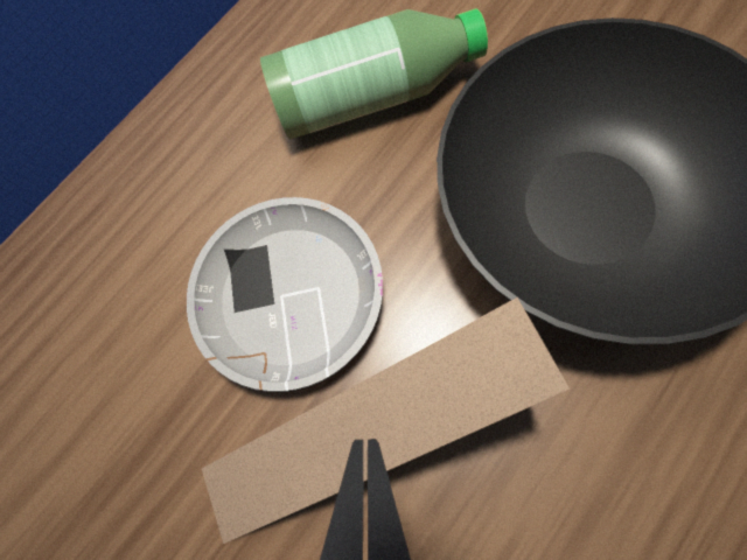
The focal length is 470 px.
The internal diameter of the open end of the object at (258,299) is 11 cm.
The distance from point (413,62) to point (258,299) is 18 cm.
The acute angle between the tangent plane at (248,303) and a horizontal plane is 0 deg.
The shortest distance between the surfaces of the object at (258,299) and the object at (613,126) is 5 cm.
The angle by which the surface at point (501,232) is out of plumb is 59 deg.
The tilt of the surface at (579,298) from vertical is 56 deg.
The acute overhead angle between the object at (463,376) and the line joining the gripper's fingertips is 24 deg.
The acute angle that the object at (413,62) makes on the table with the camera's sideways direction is 17 deg.
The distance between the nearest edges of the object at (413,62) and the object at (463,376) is 16 cm.
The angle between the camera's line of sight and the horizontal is 72 deg.
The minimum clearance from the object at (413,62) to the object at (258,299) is 5 cm.
